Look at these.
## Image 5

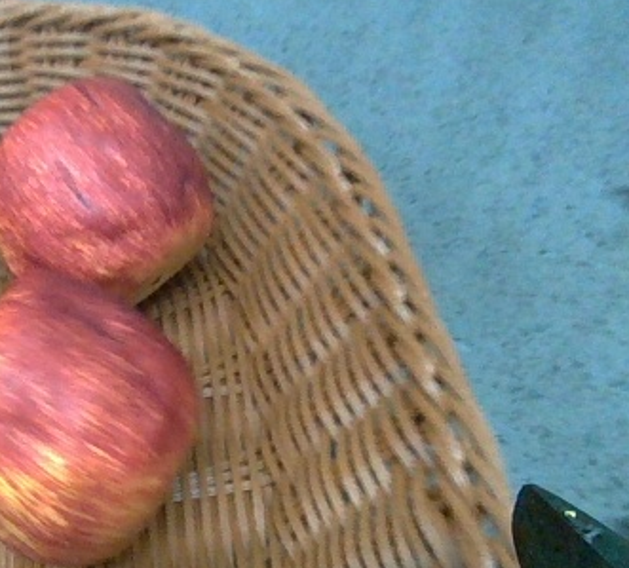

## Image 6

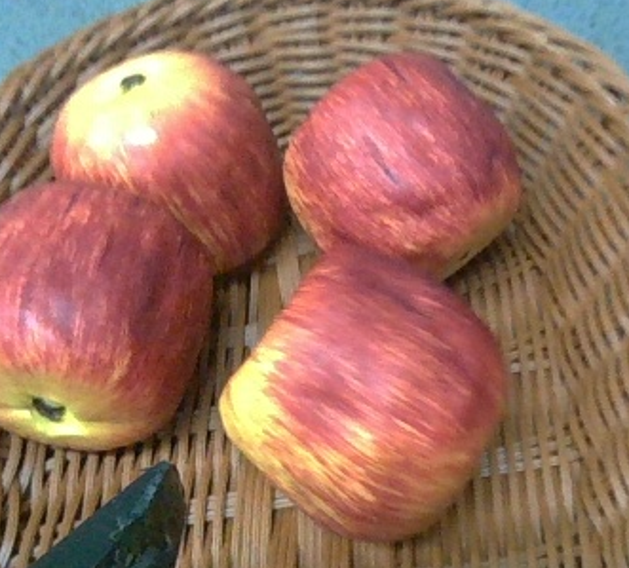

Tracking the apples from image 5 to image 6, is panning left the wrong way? yes
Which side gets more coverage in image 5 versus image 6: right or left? right
